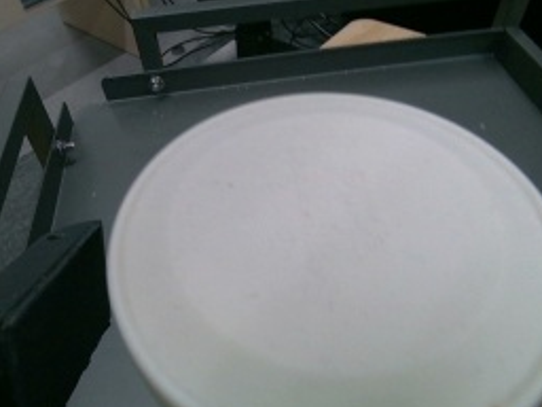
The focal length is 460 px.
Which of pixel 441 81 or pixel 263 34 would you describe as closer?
pixel 441 81

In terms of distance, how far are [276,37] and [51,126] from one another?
1578 millimetres

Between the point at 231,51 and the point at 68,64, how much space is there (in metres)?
0.650

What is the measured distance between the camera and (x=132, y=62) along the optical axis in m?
1.751

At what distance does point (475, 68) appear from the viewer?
31.2 cm

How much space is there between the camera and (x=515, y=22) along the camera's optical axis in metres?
0.308

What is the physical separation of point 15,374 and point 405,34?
594 mm

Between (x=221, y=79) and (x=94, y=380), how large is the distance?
0.200m

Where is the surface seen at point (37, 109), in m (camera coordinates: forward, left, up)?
(0.229, 0.120, 0.048)

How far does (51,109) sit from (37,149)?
59.34 inches

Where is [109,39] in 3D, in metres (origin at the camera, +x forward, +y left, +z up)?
(1.843, 0.660, 0.667)

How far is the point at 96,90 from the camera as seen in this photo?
1636 mm

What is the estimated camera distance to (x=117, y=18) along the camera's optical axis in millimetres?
1707

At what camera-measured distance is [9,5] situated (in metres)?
1.239

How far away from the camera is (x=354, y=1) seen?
0.278 m

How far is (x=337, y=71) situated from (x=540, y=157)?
131 mm

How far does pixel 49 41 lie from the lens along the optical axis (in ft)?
6.211

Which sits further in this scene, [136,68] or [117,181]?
[136,68]

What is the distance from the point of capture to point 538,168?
250 mm

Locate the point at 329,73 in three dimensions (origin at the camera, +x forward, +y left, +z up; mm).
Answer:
(311, -38, 86)

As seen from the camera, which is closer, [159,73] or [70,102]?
[159,73]
